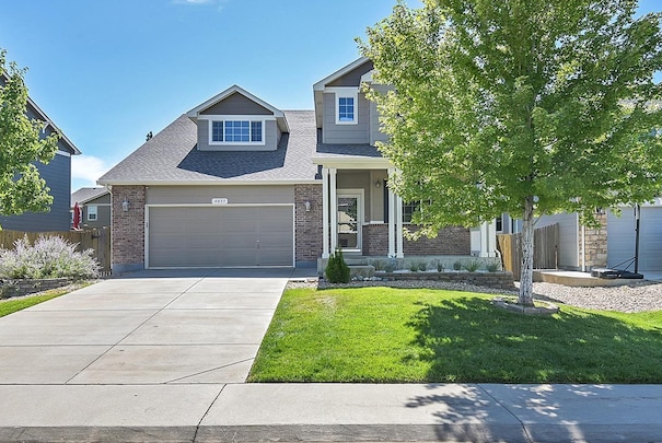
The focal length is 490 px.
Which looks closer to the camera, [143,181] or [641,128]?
[641,128]

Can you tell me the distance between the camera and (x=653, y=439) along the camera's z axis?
15.2 ft

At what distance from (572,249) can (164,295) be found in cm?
1334

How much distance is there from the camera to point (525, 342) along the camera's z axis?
728 cm

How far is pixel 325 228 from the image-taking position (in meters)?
14.6

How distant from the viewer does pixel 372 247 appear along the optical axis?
1622cm

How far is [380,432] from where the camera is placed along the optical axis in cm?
466

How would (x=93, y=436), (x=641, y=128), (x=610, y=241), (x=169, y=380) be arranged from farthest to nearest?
1. (x=610, y=241)
2. (x=641, y=128)
3. (x=169, y=380)
4. (x=93, y=436)

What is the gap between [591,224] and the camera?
30.7ft

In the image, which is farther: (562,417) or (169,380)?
(169,380)

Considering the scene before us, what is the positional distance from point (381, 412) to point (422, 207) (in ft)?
17.1

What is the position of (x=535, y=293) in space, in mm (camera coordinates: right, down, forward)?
(5304, 1873, 12818)

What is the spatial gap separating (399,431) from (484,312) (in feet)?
15.6

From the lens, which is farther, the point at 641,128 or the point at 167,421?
the point at 641,128

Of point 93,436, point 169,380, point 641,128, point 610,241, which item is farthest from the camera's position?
point 610,241

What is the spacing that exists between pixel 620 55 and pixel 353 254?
10.5 m

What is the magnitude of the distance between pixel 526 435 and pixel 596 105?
6.15 m

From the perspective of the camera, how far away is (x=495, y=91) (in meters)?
8.67

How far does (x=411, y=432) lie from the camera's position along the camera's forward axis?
4659 mm

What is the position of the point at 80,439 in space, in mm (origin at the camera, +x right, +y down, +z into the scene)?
(-2348, 2041, 4635)

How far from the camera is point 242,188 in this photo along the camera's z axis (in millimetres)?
17428

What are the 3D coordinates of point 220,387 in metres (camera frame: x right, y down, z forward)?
(-1.31, 1.96, 5.84)

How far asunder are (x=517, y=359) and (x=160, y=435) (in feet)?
15.0
